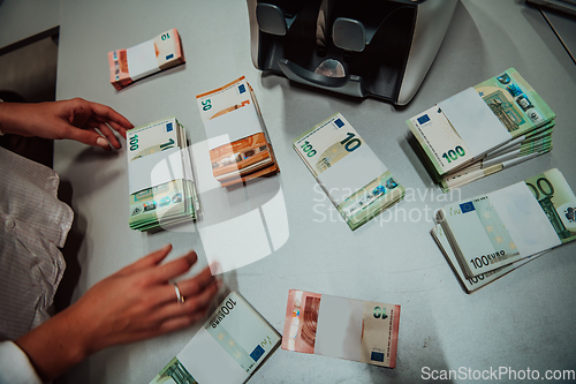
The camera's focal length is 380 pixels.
Q1. Does the 10 euro note @ x=341, y=328 surpass 28 mm in width?
A1. Yes

Q2. Does the green 100 euro note @ x=224, y=347 surpass 120 mm in width?
A2. No

Q3. Measure longest side of the bundle of euro banknotes @ x=483, y=130. In millimetres, please. Use a full sentence.
A3. The estimate for the length of the bundle of euro banknotes @ x=483, y=130 is 144 mm.

Q4. From the image, estimate how long the 10 euro note @ x=341, y=328 really is. In millimetres, please. Tell me briefly.
A4. Physically, the 10 euro note @ x=341, y=328 is about 114 mm in length.

Q5. Range to the 10 euro note @ x=341, y=328? In millimetres, please. Use a full sentence.
A5. The picture puts the 10 euro note @ x=341, y=328 at a depth of 386 mm.

